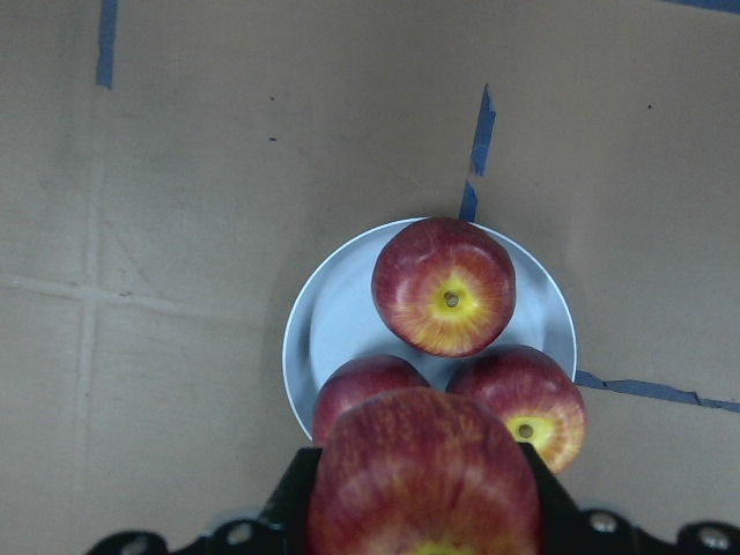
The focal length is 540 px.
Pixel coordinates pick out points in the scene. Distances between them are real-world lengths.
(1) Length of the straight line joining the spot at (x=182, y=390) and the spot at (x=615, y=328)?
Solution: 29.5 cm
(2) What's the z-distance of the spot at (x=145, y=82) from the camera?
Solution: 33.0 cm
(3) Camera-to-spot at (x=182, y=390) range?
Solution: 37.1 cm
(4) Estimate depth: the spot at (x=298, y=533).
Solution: 12.0 cm
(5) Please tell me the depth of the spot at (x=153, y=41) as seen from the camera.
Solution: 32.4 cm
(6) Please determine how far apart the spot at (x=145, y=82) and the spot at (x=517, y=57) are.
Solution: 22.7 cm
